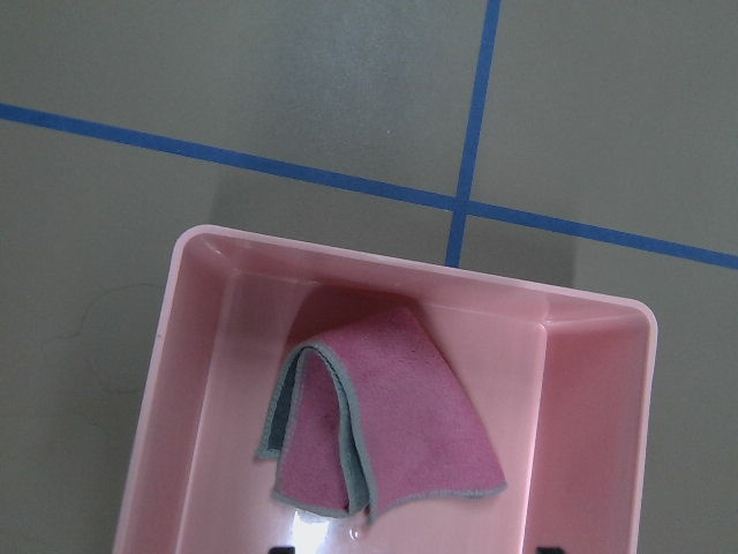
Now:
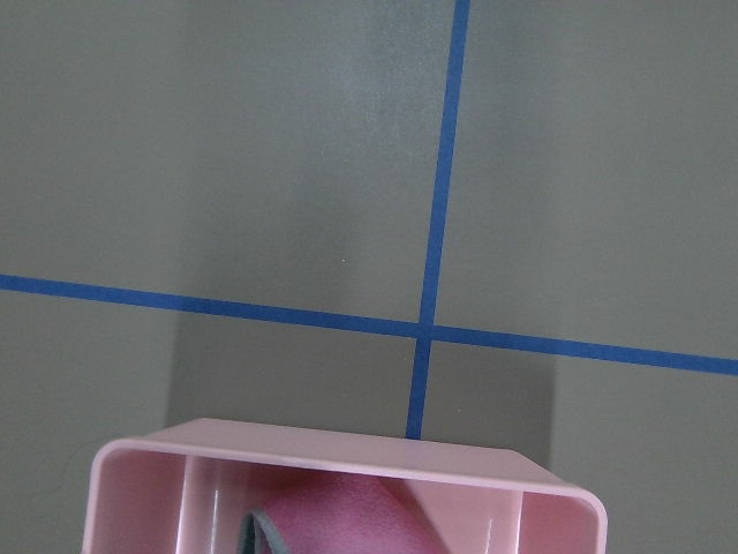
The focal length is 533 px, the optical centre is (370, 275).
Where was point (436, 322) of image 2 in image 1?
[471, 198]
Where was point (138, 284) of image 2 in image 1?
[182, 134]
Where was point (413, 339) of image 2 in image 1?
[450, 212]
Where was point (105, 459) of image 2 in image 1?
[187, 245]
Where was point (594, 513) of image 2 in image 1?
[644, 320]
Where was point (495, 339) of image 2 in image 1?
[524, 218]
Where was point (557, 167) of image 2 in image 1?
[583, 72]
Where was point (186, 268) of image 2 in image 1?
[233, 123]
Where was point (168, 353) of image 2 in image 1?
[209, 205]
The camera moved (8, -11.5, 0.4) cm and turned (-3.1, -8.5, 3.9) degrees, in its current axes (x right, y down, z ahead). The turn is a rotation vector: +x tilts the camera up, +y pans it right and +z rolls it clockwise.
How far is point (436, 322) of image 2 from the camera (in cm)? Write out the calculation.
In image 1: (471, 198)
Lens distortion: small
Without the rotation = (471, 198) rotated by (3.1, 8.5, -3.9) degrees = (550, 155)
Disparity in y = 155 - 322 = -167 px
Pixels from centre = 155 - 275 = -120 px
Depth = (focal length * move down - pixels from centre * move ahead) / disparity = (533 * (-11.5) - (-120) * 0.4) / (-167) = (-6129.5 - (-48)) / (-167) = -6081.5 / (-167) = 36.4 cm
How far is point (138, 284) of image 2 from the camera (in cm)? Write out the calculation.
In image 1: (182, 134)
Lens distortion: small
Without the rotation = (182, 134) rotated by (3.1, 8.5, -3.9) degrees = (255, 119)
Disparity in y = 119 - 284 = -165 px
Pixels from centre = 119 - 275 = -156 px
Depth = (focal length * move down - pixels from centre * move ahead) / disparity = (533 * (-11.5) - (-156) * 0.4) / (-165) = (-6129.5 - (-62.4)) / (-165) = -6067.1 / (-165) = 36.8 cm
